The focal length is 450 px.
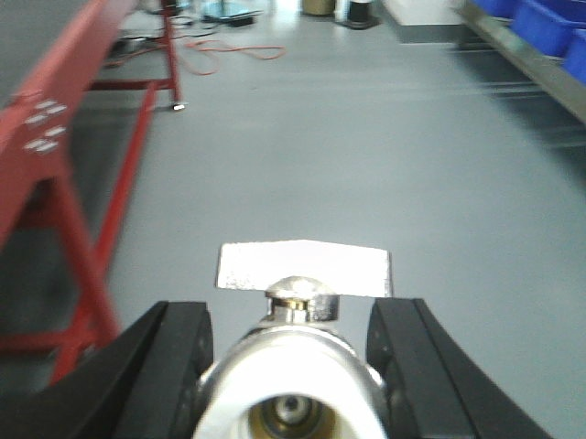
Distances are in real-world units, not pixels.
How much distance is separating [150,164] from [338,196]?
2.700 ft

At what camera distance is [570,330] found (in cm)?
134.3

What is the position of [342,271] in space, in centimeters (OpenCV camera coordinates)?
(2.5, 3.0, 18.8)

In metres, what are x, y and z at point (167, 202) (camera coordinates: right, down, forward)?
(-0.451, 0.013, 1.770)

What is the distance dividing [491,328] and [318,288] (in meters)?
1.401

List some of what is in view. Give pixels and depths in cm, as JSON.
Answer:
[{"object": "valve", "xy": [294, 383], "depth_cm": 9.4}]

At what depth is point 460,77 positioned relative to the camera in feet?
9.192

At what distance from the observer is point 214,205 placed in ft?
5.796

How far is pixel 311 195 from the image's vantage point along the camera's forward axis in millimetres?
1838

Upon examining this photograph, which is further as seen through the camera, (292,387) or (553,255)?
(553,255)

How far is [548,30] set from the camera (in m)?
2.040

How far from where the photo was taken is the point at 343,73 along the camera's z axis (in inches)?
111.09

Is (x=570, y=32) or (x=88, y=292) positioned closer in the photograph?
(x=88, y=292)

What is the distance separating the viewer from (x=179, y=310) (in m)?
0.123

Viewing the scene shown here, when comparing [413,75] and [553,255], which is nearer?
[553,255]

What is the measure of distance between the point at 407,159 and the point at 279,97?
85.9 centimetres

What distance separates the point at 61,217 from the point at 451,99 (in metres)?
2.260

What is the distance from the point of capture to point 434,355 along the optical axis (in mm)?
100
